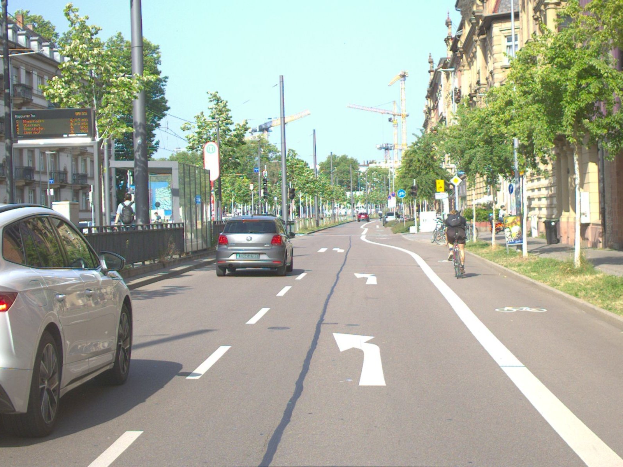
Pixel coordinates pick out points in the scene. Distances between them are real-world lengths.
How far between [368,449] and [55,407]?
7.13ft

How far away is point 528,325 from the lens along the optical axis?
1801cm

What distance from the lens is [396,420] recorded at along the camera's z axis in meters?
9.98

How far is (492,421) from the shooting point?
32.8 feet

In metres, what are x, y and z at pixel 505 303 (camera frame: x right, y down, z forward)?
(3.20, 1.16, 22.03)

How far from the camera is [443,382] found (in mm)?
12131

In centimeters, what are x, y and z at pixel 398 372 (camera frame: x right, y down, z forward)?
(85, 135, 1298)

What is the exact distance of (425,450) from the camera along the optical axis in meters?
8.76

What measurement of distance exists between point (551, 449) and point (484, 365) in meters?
4.84

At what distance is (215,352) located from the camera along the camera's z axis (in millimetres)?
14689

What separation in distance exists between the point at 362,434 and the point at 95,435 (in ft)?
6.09

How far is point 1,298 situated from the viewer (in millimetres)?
8022

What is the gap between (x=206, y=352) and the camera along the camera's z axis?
14711 mm

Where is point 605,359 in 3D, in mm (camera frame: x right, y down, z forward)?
(3121, 1326, 14139)

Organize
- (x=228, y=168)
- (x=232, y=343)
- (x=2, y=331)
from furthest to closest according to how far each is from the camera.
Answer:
1. (x=228, y=168)
2. (x=232, y=343)
3. (x=2, y=331)

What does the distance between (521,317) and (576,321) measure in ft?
3.48

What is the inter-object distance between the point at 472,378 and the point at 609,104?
17.1 m

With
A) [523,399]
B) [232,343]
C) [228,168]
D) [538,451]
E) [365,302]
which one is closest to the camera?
[538,451]

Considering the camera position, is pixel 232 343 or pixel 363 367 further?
pixel 232 343

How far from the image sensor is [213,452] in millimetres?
8633

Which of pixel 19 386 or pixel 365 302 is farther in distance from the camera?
pixel 365 302

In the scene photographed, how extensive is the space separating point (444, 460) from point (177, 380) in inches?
176

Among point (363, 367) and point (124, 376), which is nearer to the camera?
point (124, 376)
